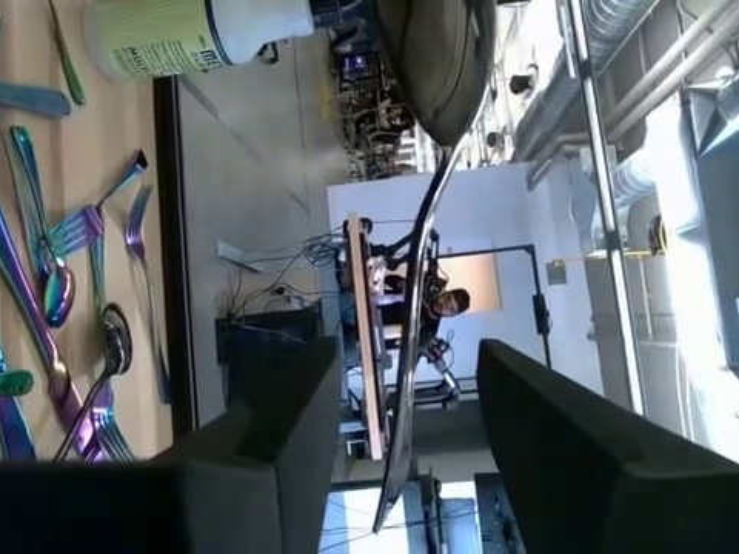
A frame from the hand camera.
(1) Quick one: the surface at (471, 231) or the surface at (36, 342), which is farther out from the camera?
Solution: the surface at (471, 231)
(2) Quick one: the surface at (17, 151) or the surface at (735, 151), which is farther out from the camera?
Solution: the surface at (735, 151)
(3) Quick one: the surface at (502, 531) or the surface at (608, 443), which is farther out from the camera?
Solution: the surface at (502, 531)
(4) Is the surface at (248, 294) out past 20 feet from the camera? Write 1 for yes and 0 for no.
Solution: 0
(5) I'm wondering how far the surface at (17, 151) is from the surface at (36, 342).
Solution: 0.4 feet
